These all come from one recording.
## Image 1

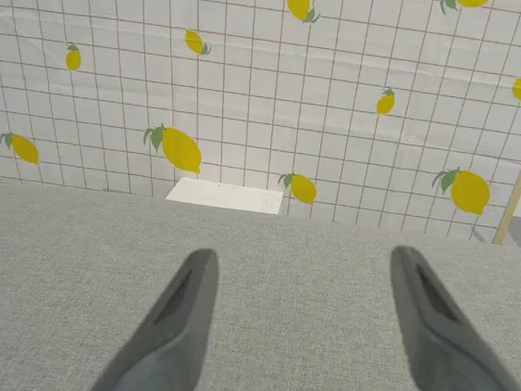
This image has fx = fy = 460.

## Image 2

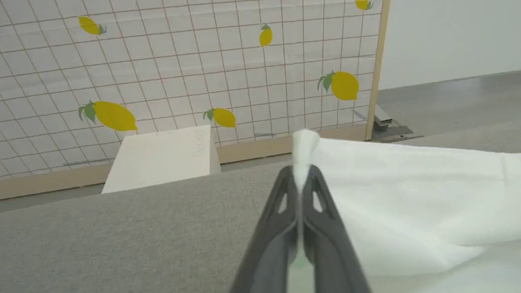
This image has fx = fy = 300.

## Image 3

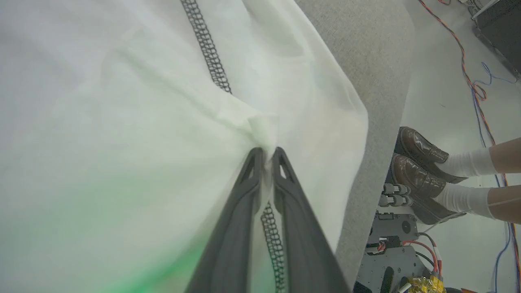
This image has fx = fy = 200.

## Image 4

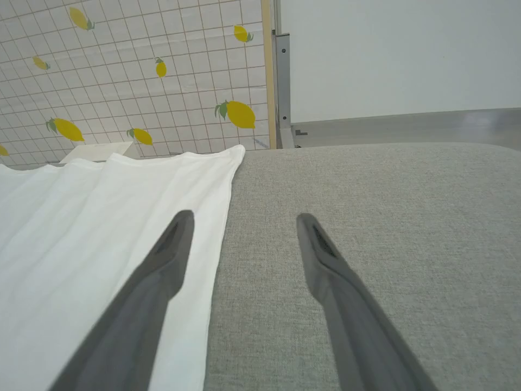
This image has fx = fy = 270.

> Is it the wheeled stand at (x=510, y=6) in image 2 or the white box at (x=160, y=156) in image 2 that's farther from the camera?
wheeled stand
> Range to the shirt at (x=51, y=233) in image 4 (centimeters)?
23.0
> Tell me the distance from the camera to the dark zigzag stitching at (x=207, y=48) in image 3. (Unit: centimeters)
12.7
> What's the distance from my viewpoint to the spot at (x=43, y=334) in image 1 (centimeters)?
27.3
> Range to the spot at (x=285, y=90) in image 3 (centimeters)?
14.1
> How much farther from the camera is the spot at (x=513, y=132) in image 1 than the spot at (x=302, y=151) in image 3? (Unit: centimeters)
70.6
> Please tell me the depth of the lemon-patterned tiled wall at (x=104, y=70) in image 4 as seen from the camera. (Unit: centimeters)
71.9
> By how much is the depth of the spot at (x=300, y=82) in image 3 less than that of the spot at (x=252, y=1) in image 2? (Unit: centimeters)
51.6
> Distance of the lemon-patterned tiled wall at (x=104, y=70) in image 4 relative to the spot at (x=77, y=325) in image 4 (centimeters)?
78.5
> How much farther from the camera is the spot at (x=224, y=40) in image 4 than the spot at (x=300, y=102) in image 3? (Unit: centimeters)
53.4
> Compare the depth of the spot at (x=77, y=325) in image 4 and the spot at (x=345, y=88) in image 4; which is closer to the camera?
spot at (x=77, y=325) in image 4
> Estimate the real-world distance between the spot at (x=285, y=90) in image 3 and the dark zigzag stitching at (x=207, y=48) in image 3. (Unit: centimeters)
5.8
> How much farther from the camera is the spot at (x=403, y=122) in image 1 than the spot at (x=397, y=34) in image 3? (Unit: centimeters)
63.5
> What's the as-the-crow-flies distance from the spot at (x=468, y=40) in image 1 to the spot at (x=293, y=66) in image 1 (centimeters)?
30.8
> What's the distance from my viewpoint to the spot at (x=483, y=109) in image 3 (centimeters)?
139.9
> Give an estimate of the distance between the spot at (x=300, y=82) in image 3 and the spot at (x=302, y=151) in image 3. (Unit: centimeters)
5.0
